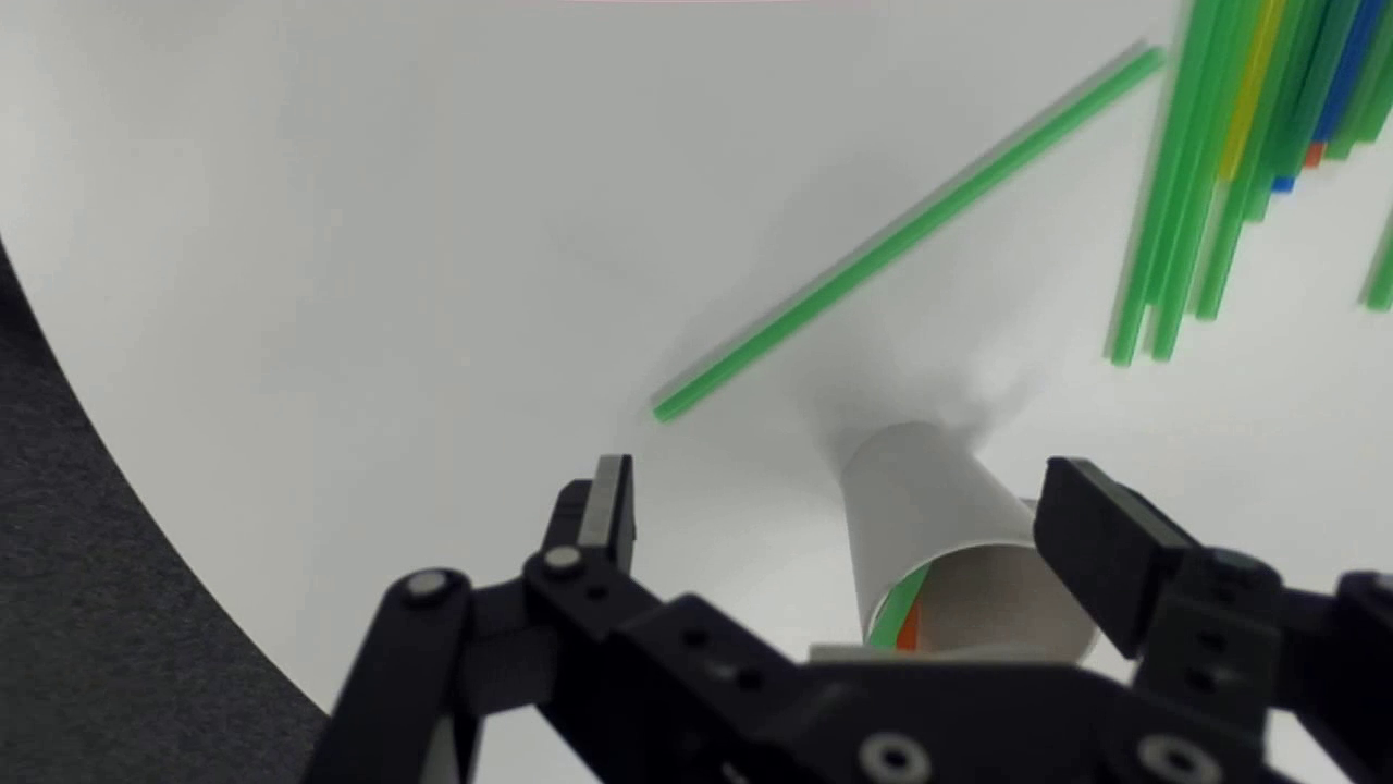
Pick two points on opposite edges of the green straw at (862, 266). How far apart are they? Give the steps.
Actual span ≈ 25.3 cm
Endpoints: (656, 416), (1160, 52)
Span in the image = sqrt((1160 - 656)^2 + (416 - 52)^2) = 622 px
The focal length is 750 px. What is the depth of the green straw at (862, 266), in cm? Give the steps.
Distance from the camera = focal length * actual span / span in the image = 750 * 25.3 / 622 = 30.5 cm
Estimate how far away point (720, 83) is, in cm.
29.3
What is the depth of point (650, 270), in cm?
32.7
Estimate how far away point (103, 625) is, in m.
1.555
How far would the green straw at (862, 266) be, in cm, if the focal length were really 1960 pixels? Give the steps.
Distance from the camera = focal length * actual span / span in the image = 1960 * 25.3 / 622 = 79.7 cm
